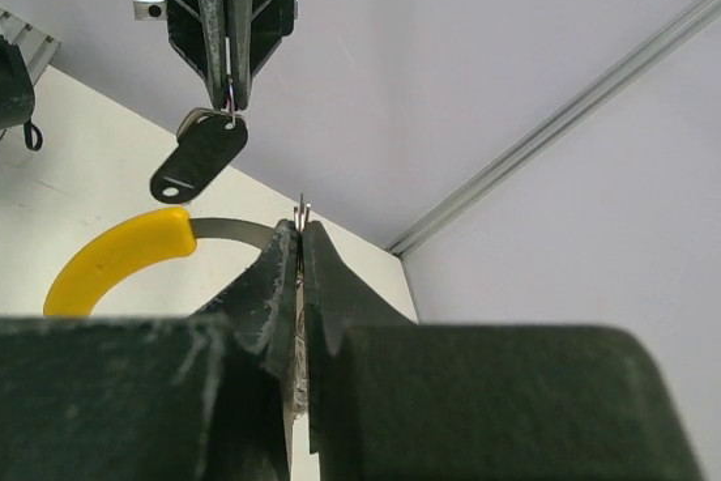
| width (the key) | 21 millimeters |
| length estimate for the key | 45 millimeters |
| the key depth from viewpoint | 192 millimeters |
